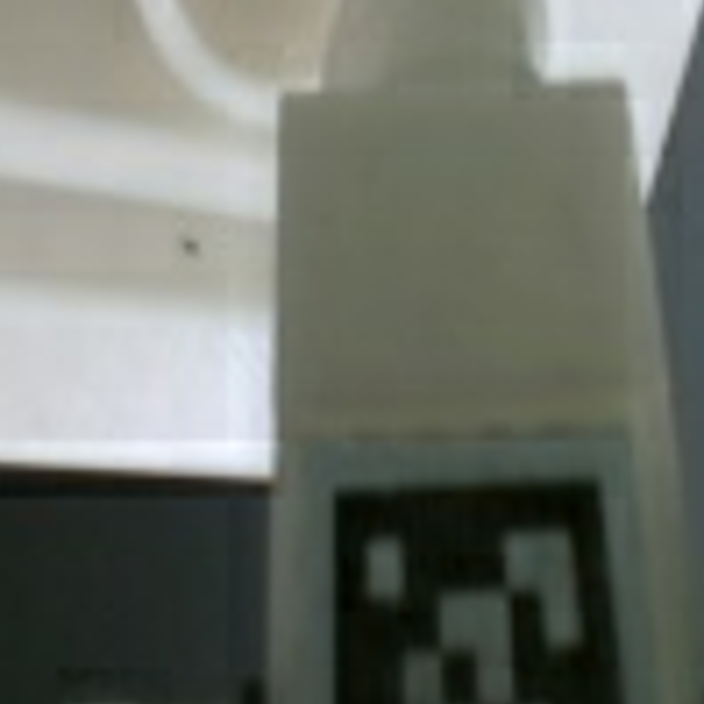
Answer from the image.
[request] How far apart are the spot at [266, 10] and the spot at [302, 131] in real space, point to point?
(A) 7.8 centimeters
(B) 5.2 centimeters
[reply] B
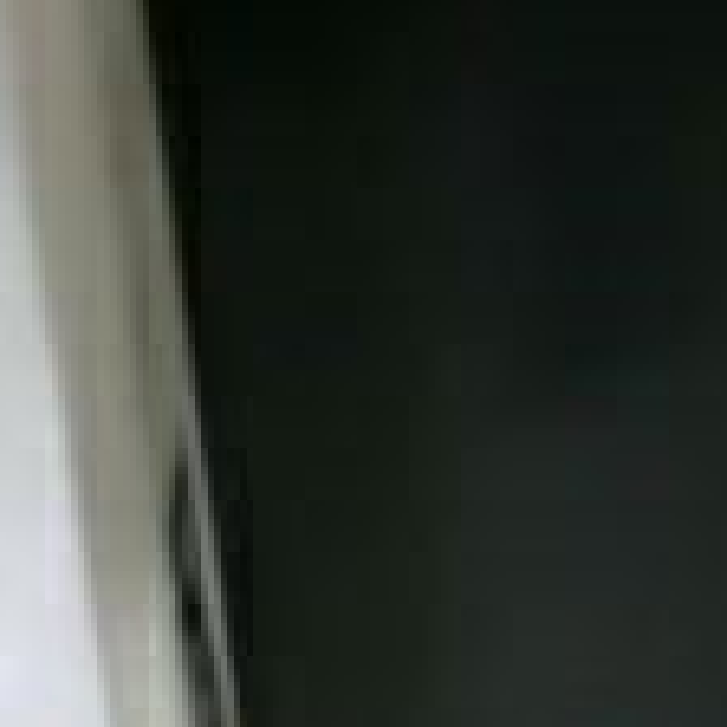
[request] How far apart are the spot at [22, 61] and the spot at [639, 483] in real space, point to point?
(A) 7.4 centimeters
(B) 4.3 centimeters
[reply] A
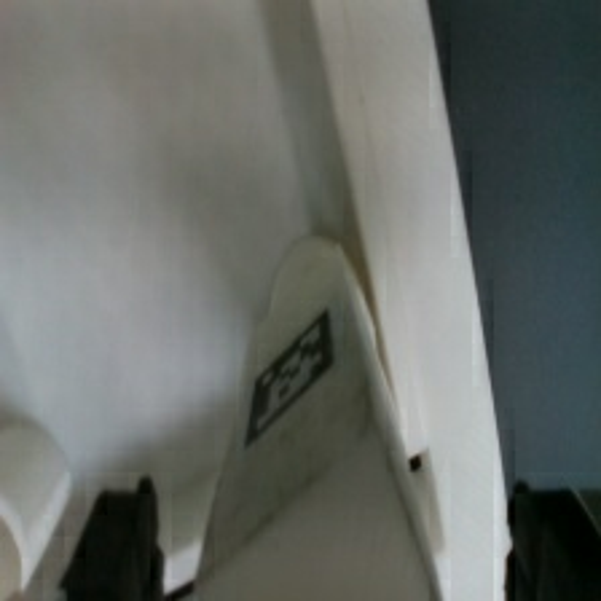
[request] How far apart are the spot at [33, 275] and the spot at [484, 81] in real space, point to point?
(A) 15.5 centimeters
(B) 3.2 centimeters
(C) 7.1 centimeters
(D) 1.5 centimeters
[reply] A
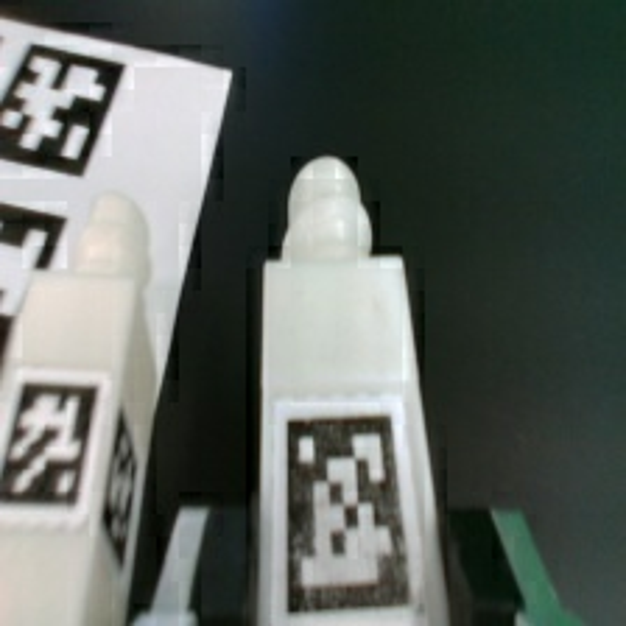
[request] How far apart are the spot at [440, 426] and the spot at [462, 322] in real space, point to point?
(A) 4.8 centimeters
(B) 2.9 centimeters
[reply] B
